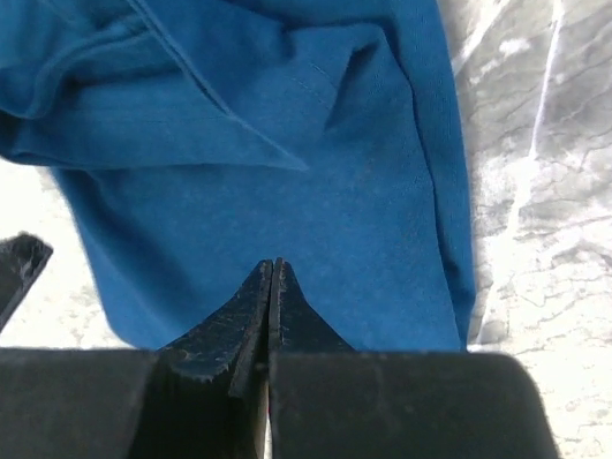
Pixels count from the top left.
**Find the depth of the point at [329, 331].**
3.6 inches

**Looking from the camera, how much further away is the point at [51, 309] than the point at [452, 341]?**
4.9 inches

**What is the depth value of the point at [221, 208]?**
8.4 inches

